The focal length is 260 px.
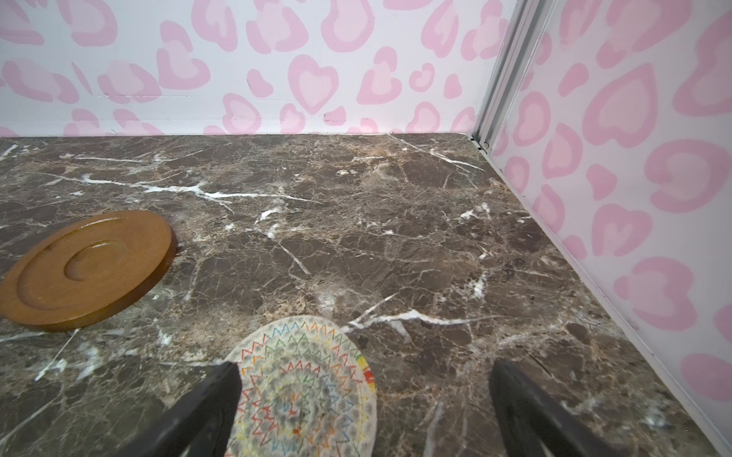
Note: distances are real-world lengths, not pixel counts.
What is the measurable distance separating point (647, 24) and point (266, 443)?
44.9cm

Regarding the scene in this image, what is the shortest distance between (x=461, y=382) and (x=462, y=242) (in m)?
0.13

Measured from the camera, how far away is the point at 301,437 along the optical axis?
145mm

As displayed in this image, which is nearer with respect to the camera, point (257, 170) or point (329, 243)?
point (329, 243)

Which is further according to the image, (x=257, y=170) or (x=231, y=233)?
(x=257, y=170)

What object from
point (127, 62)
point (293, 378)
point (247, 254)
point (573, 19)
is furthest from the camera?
point (127, 62)

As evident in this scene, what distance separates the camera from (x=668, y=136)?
0.23 meters

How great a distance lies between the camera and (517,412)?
78 mm

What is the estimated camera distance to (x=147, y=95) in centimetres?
36.7

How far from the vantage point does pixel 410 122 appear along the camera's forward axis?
44.4cm

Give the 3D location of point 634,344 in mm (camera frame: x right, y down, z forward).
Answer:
(212, 85, 200)

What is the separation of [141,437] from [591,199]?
40.9 centimetres

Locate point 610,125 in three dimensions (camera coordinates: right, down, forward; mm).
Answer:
(269, -106, 280)

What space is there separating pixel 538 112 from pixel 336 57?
0.985 ft

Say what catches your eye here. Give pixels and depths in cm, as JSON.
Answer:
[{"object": "wooden coaster", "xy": [86, 269], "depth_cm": 21.0}, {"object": "beige coaster", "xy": [302, 387], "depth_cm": 16.1}]

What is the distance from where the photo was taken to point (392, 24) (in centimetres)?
35.1

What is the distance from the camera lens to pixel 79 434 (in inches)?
5.64

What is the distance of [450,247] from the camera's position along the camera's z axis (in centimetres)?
25.5
